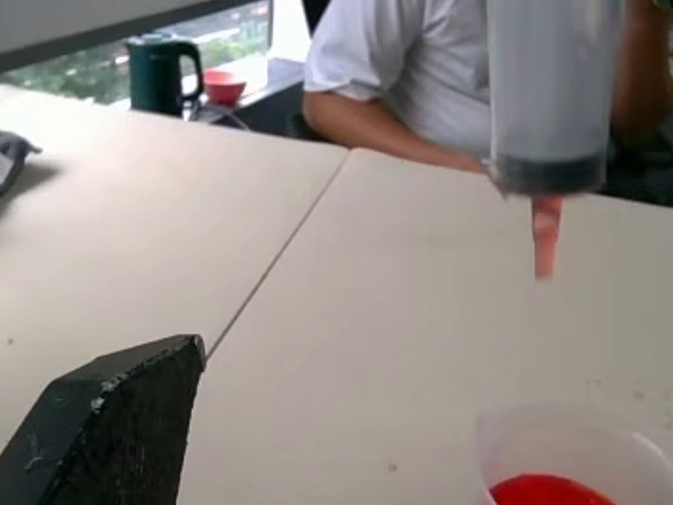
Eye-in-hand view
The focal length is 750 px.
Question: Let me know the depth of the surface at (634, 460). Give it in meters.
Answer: 0.268 m

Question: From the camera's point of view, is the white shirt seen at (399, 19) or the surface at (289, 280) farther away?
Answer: the white shirt seen at (399, 19)

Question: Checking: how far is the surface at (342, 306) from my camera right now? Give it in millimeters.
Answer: 487 mm

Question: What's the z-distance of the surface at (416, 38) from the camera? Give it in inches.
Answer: 39.6 in

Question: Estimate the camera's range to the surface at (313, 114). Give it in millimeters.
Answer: 1060 mm

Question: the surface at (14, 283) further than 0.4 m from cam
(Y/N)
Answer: Y

